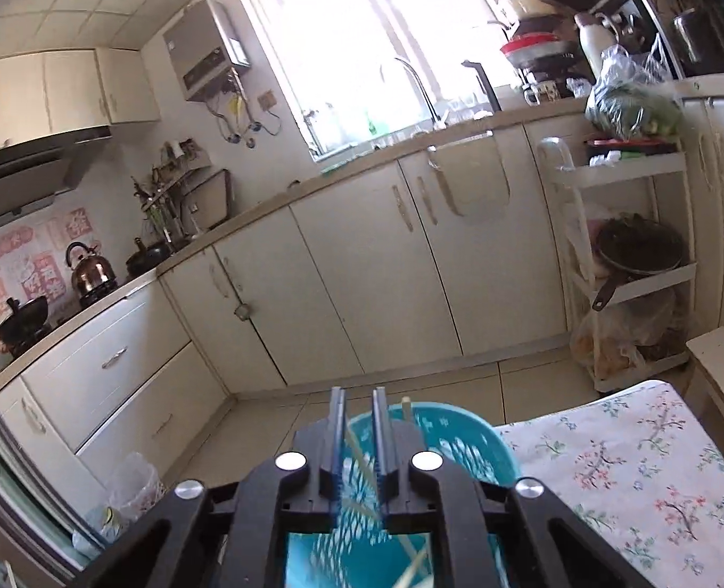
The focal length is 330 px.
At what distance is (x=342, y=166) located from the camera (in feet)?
3.017

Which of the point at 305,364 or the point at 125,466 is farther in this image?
the point at 305,364

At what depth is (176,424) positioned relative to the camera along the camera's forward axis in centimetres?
115.0

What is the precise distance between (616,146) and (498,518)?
77.3 centimetres

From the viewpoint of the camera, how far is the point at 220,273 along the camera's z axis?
46.66 inches

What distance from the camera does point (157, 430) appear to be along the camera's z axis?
3.445ft

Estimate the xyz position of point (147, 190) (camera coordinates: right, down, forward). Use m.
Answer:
(-1.280, -0.651, 1.601)

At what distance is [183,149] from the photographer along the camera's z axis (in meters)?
1.487

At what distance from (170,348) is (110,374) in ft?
1.071

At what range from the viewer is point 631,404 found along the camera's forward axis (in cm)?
24.8

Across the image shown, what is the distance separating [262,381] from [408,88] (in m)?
1.474

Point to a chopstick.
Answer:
(360, 455)

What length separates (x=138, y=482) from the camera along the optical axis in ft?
2.294

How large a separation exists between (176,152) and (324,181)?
112.3 centimetres

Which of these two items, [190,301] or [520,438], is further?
[190,301]

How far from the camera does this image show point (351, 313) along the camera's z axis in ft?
3.663

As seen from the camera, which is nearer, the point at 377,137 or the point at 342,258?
the point at 342,258

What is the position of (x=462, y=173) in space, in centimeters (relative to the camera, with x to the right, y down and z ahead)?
(23.7, -29.1, 72.2)
